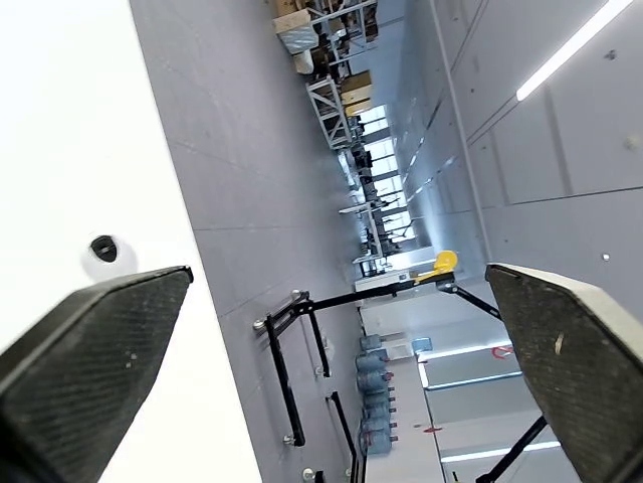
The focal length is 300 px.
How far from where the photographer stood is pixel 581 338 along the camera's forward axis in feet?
0.201

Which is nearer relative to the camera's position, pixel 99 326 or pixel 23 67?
pixel 99 326

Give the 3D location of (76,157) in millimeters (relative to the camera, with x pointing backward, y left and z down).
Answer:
(-285, 242, -92)

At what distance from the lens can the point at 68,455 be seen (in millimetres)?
52

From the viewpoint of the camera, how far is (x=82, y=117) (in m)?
0.302

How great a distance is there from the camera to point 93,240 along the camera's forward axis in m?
0.283

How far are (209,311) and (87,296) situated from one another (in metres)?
0.380

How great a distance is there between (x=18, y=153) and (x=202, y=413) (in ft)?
1.009

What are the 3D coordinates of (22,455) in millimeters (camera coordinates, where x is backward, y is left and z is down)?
(-45, 47, 30)

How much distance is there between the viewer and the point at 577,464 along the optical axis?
64mm

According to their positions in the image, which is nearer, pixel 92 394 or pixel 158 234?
pixel 92 394

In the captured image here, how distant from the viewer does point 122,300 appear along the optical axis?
66 mm

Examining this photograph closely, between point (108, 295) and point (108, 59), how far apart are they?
427 millimetres

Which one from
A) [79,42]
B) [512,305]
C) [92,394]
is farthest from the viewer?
[79,42]

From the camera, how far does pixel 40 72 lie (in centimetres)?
26.7

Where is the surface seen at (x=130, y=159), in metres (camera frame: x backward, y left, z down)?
(-0.348, 0.233, -0.110)

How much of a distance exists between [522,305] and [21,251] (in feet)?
1.038

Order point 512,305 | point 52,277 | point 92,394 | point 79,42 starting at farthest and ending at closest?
1. point 79,42
2. point 52,277
3. point 512,305
4. point 92,394

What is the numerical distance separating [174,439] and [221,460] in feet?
0.290

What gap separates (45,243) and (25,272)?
0.029m

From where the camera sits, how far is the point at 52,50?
0.932 feet

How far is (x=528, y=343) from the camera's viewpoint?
0.078 metres

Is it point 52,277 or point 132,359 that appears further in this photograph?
point 52,277
